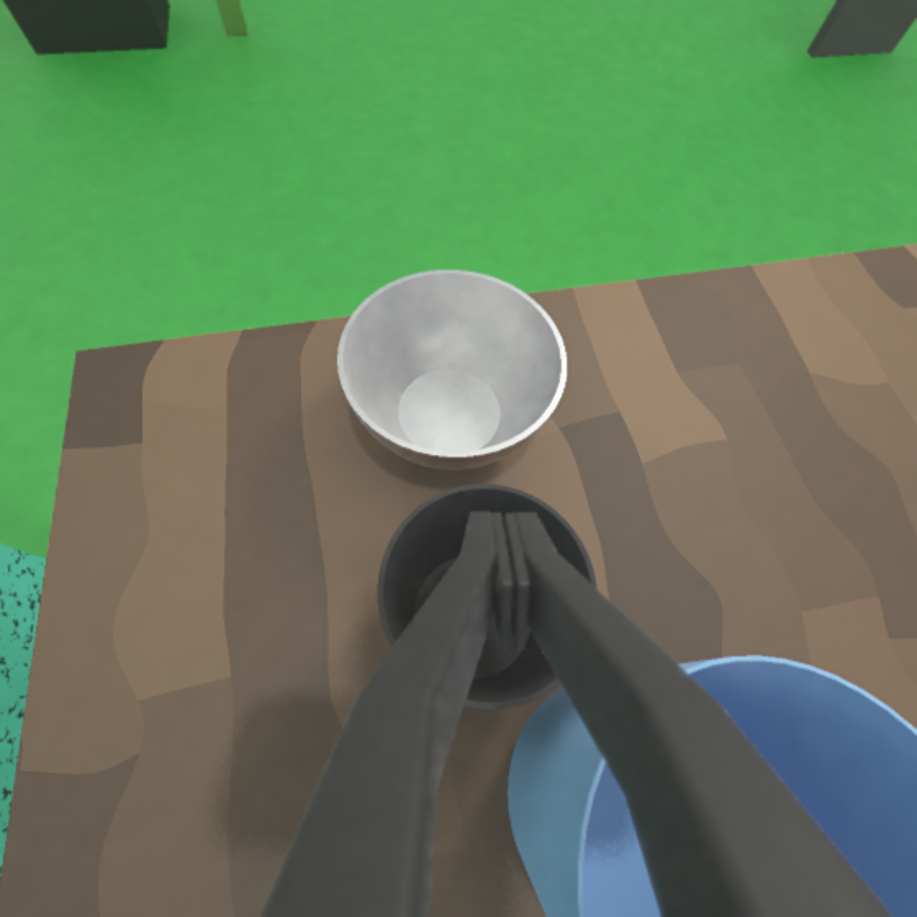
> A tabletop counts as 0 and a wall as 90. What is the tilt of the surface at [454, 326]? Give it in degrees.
63 deg.
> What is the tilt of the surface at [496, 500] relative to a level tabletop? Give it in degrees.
89 deg.
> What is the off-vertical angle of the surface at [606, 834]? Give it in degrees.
90 deg.
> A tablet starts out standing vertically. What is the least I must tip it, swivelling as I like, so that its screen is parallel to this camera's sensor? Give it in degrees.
64 deg.
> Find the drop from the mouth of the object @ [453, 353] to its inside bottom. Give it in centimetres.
5.5 cm.
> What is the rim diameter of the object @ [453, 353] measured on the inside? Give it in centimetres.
10.8 cm.
